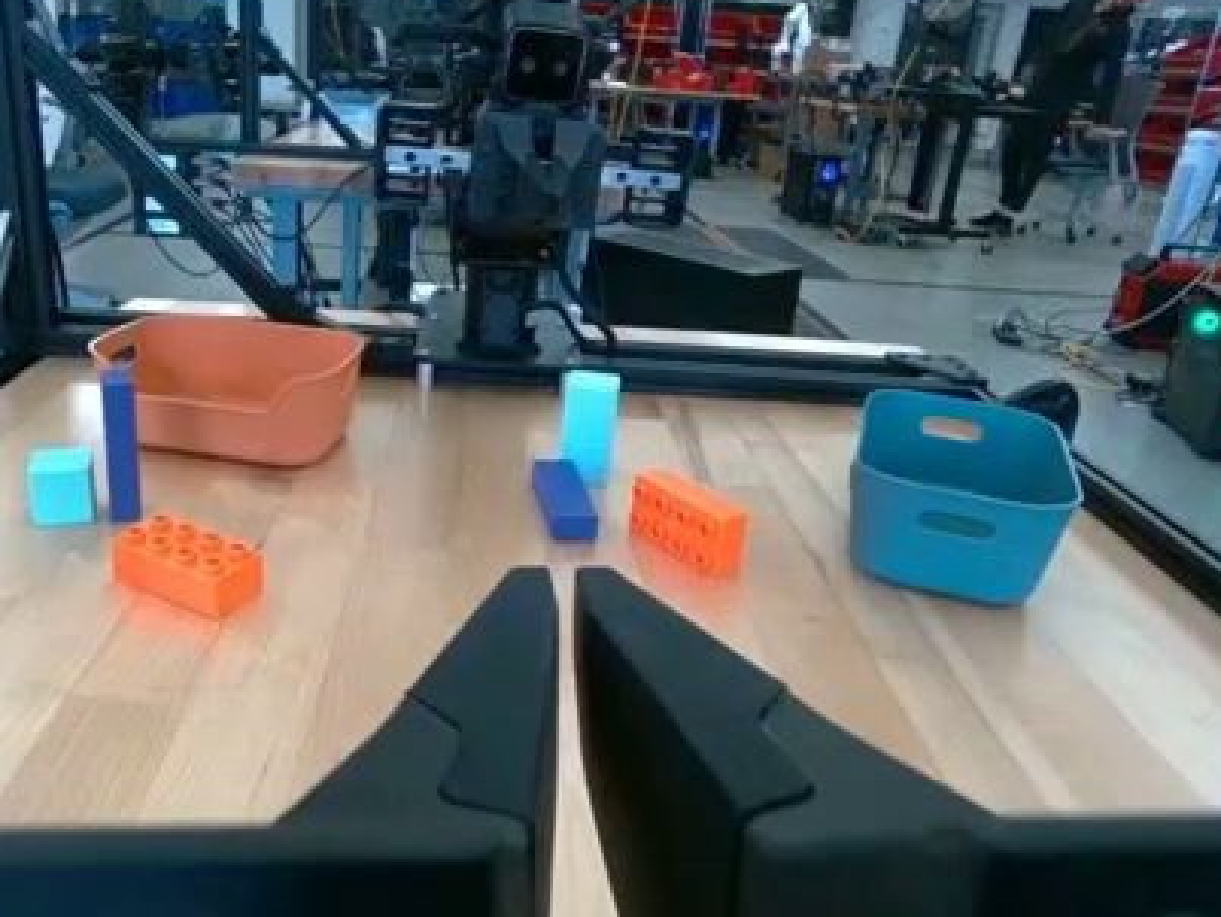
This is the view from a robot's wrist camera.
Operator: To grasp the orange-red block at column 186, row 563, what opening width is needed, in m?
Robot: 0.036 meters, roughly.
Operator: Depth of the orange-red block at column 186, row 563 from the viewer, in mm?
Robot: I'd estimate 427 millimeters.
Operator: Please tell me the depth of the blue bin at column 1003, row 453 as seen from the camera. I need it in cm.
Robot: 56.3 centimeters from the camera.
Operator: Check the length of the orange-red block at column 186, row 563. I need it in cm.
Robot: I'd say 7.0 centimeters.
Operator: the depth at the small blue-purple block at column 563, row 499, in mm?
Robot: Estimated at 533 millimeters.
